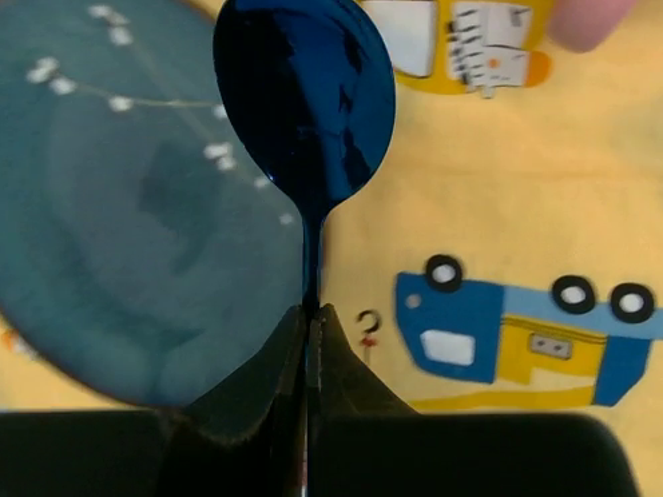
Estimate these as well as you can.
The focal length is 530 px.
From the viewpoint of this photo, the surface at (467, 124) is 8in away.
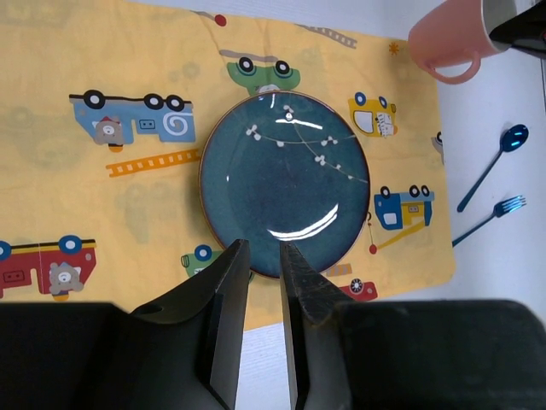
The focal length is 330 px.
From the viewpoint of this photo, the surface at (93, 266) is 13in away.
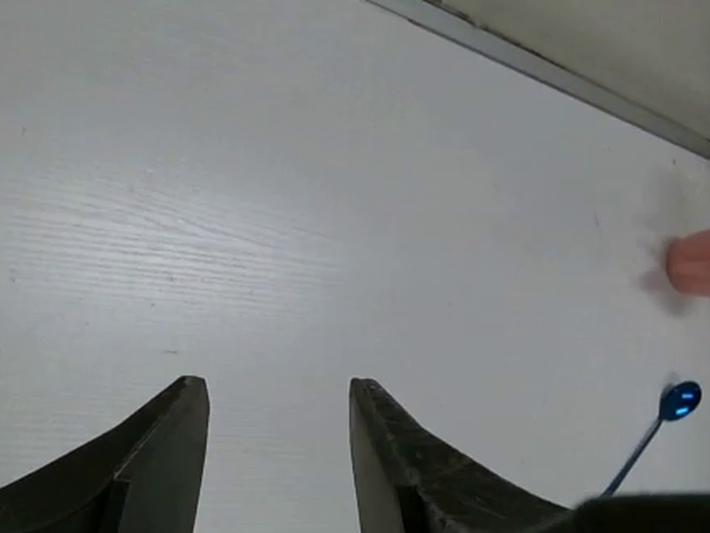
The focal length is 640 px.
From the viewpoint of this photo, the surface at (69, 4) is 14in away.
